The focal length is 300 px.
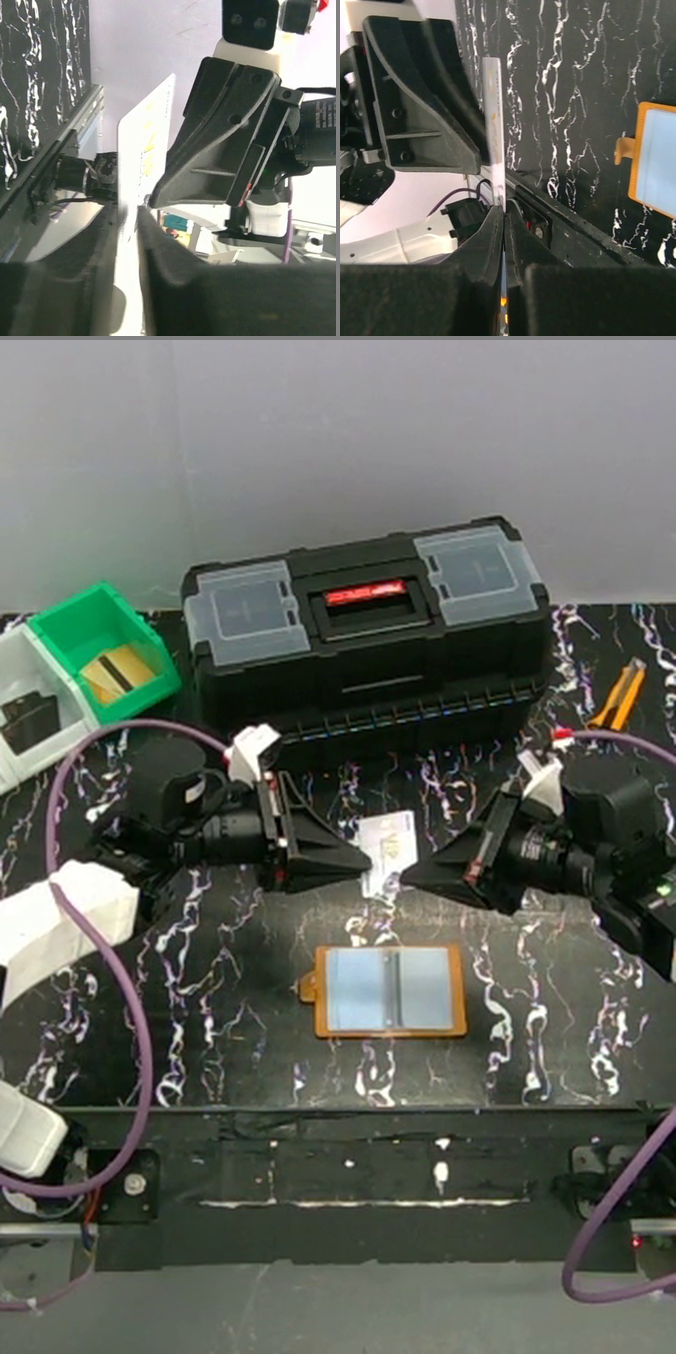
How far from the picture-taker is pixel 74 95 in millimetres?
569

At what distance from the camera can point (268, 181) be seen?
12.93 inches

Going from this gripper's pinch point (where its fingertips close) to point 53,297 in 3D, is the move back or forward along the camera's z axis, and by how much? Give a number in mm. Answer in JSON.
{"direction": "back", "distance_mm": 107}

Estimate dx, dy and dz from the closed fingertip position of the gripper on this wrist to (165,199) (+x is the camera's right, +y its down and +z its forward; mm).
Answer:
(19, 0, 36)

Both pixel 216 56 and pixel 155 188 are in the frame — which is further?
pixel 216 56

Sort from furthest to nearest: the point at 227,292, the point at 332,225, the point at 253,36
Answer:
the point at 332,225 → the point at 253,36 → the point at 227,292

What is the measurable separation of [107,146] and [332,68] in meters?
0.556

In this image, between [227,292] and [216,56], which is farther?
[216,56]

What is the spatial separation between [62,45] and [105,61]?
0.222 m

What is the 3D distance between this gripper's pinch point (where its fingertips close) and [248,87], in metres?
0.124

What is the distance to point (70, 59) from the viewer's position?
20.38 inches

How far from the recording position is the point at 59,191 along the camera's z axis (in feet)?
1.766

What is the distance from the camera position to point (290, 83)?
0.671 meters

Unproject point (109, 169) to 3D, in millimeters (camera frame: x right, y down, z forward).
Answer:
(-98, 3, 497)

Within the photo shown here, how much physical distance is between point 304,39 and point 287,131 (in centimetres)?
42.4

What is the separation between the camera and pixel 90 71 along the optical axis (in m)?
0.647

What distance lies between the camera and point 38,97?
423 millimetres

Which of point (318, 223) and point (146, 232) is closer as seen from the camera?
point (146, 232)

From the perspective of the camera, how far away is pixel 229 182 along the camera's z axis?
232 millimetres

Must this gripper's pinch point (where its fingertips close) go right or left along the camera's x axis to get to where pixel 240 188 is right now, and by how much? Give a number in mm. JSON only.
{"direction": "right", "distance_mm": 74}

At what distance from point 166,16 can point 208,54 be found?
0.119 metres

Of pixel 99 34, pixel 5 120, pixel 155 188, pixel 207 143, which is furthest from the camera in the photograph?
pixel 99 34

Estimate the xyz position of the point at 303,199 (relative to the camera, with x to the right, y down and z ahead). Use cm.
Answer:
(36.2, 8.6, 86.4)

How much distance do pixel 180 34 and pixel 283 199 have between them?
0.437 m

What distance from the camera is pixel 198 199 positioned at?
0.706 feet

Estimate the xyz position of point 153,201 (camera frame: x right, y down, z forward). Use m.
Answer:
(-0.009, 0.020, 0.176)

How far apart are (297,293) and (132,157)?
104 millimetres
